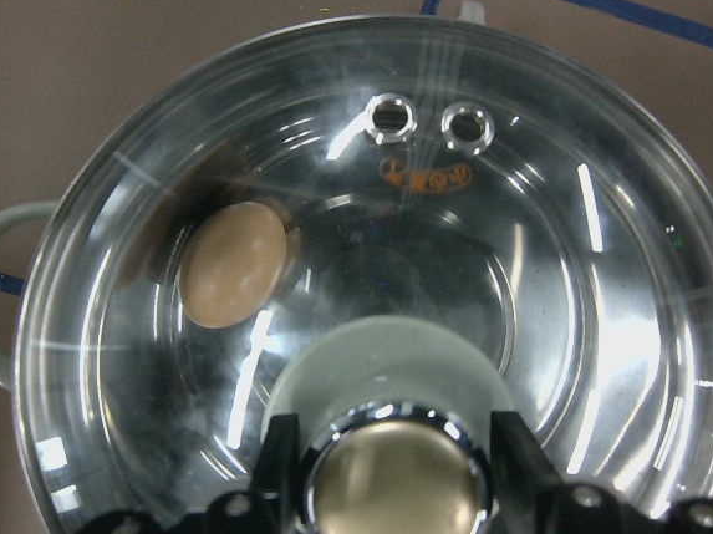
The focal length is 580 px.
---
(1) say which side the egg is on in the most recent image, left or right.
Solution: Left
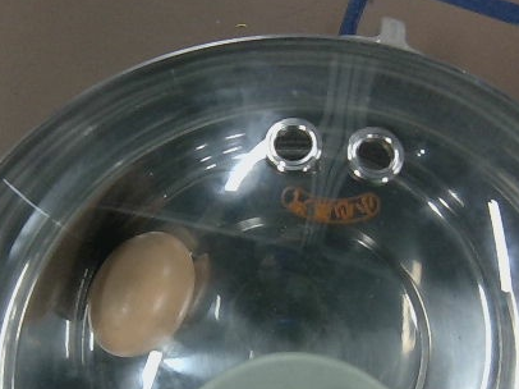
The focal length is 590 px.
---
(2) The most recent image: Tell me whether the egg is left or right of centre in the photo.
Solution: Left
